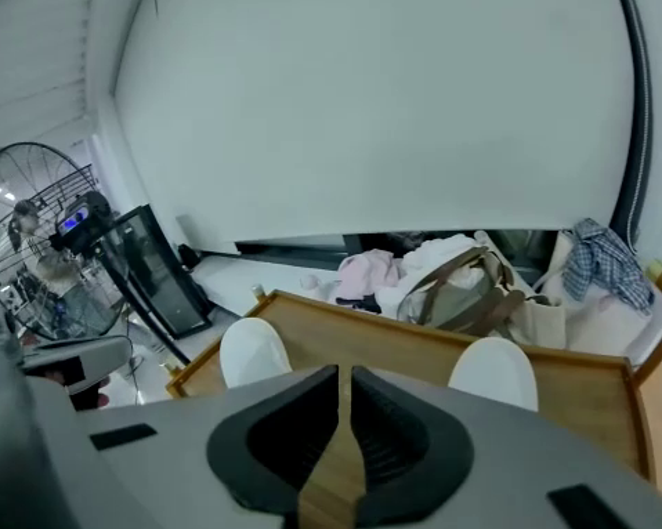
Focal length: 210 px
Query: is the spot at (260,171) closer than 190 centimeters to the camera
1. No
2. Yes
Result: 2
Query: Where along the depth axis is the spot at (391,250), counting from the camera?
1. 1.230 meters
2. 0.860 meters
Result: 2
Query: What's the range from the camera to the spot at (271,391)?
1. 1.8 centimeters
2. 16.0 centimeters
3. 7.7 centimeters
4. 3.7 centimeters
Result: 3
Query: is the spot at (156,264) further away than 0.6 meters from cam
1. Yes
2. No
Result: 1
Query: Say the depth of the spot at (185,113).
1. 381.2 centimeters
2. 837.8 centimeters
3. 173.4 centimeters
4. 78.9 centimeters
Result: 4
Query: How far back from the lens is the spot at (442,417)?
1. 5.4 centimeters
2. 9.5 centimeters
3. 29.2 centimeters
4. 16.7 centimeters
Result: 1
